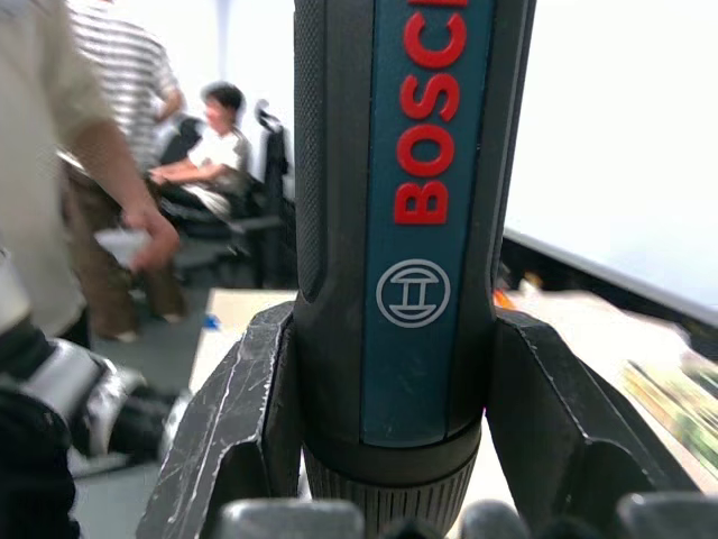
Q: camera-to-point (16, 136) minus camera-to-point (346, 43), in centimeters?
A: 47.0 centimeters.
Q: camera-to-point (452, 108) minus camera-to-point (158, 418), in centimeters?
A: -25.4 centimeters.
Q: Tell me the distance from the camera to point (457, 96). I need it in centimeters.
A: 6.1 centimeters.
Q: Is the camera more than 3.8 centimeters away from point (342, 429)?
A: Yes.
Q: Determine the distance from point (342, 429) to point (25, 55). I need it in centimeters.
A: 67.9 centimeters.
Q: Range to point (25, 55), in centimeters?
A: 53.7 centimeters.
